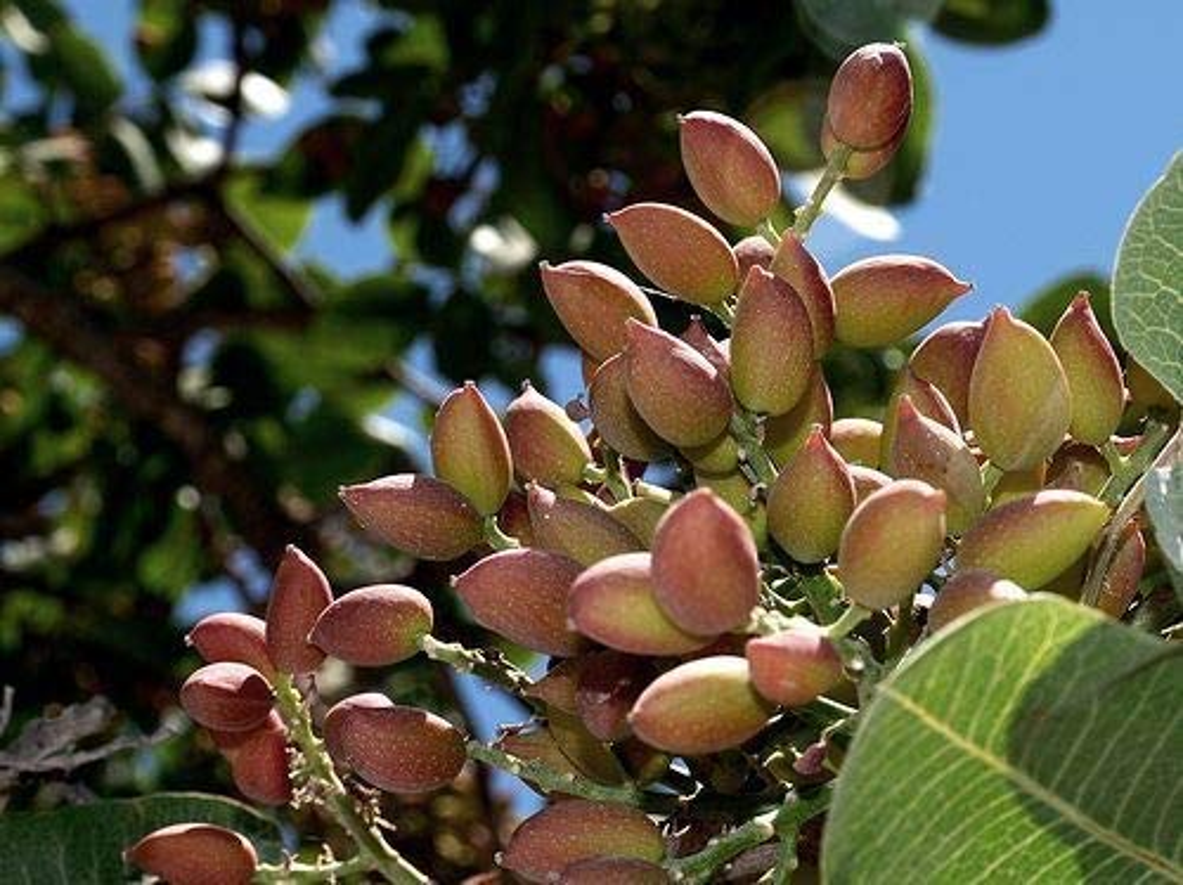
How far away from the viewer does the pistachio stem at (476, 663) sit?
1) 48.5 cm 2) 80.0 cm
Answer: 1)
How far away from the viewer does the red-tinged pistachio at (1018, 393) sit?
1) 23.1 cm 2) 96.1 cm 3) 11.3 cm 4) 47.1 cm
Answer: 4)
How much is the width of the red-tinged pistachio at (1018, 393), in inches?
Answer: 0.5 in
